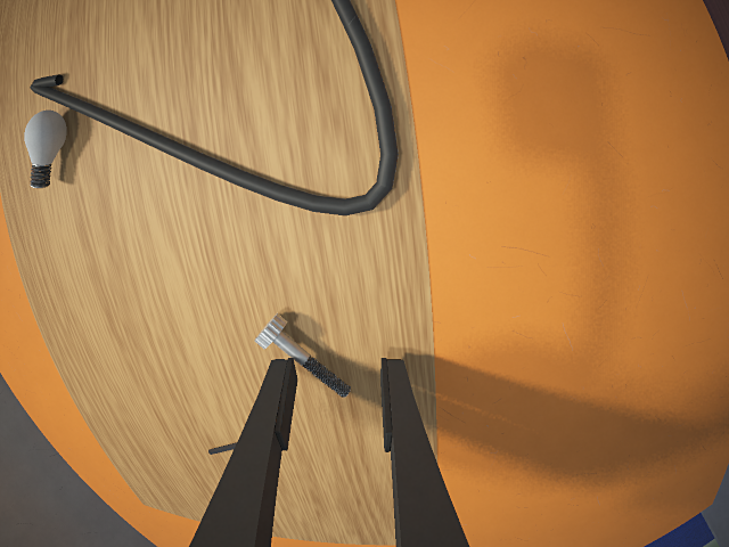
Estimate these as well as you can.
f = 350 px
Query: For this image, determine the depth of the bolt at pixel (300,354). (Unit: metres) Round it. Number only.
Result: 0.13
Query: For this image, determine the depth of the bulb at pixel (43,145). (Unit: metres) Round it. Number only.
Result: 0.10
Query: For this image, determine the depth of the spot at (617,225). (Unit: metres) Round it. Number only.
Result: 0.11
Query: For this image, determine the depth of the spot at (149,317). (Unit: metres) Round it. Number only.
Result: 0.15
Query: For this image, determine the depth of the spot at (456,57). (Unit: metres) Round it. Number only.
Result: 0.10
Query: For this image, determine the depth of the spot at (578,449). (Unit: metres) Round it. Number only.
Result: 0.15
